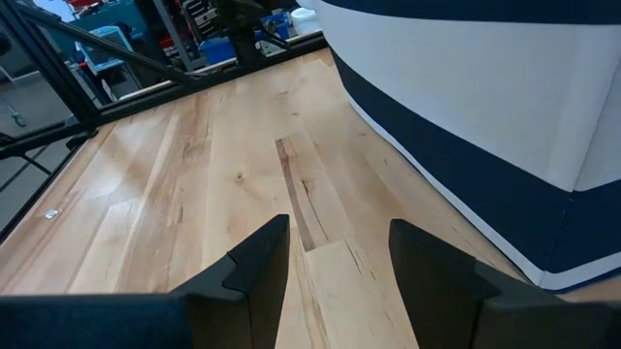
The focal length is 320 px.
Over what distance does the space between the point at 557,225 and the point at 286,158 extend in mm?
276

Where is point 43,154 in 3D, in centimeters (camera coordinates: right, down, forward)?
(-54.5, -4.4, 63.0)

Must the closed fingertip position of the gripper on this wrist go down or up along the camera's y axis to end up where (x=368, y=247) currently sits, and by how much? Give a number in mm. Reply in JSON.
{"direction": "down", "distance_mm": 37}

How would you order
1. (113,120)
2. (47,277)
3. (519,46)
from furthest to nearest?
1. (113,120)
2. (47,277)
3. (519,46)

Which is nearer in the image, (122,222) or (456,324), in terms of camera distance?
(456,324)

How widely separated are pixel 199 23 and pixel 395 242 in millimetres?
505

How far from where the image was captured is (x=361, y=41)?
0.247 metres

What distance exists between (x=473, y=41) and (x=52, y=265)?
1.392ft

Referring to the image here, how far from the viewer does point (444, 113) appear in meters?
0.186

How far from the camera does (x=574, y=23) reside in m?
0.095

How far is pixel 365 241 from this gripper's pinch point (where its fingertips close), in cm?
14.9

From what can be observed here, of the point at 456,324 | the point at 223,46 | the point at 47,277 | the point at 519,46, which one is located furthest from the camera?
the point at 223,46

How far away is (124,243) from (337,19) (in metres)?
0.307

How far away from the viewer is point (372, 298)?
0.695ft

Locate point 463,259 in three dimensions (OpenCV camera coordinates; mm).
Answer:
(36, 20, 75)

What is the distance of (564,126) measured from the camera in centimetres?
11.5

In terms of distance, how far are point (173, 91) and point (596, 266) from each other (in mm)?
710

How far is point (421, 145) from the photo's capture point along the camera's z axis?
0.250m

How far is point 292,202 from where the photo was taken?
1.019 feet

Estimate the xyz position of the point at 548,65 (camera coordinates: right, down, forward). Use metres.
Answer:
(0.083, -0.039, 0.109)

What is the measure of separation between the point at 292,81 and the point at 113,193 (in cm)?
33.9

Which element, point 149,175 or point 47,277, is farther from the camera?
point 149,175

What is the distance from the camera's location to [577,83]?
103 millimetres

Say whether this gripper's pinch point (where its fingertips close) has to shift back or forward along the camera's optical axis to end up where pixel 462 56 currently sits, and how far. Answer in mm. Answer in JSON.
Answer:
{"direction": "forward", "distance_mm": 37}

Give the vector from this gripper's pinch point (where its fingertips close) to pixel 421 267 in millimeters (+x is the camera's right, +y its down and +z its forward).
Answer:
(18, 5, -27)

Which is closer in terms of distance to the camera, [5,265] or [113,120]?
[5,265]

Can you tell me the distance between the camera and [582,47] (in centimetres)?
9.7
